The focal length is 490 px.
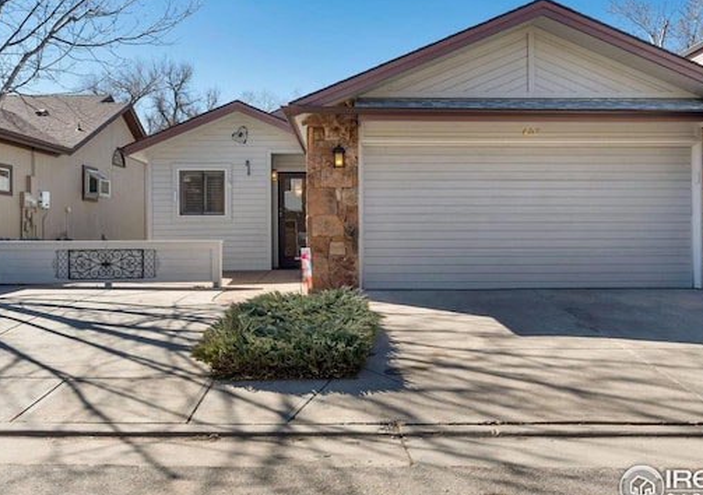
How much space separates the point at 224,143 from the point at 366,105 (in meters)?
6.18

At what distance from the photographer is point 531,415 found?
138 inches

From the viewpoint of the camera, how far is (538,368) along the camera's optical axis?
14.6 ft

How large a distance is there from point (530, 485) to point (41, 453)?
9.55ft

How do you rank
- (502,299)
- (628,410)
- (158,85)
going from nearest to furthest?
(628,410)
(502,299)
(158,85)

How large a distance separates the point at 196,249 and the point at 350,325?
16.9 ft

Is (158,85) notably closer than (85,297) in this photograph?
No

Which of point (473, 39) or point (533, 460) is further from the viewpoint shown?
point (473, 39)

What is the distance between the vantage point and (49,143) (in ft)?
42.0

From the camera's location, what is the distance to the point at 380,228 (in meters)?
7.64

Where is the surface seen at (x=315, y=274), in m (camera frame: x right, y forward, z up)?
(-0.56, 7.45, -0.41)

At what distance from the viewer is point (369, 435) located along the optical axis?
3.28 m

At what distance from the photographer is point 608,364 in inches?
181

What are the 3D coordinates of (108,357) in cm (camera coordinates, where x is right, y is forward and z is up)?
(-239, 478, -107)

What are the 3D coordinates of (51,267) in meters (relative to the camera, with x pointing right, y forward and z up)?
(-5.62, 9.04, -0.37)

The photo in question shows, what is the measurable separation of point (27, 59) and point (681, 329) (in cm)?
1135

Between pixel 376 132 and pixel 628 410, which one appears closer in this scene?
pixel 628 410

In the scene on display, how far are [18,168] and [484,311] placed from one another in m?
12.2

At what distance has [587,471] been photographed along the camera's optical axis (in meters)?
2.81

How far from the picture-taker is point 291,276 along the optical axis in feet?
35.8

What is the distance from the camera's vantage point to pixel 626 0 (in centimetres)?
2385

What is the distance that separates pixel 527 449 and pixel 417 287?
4676mm

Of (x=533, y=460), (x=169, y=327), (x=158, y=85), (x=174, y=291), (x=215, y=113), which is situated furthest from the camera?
(x=158, y=85)
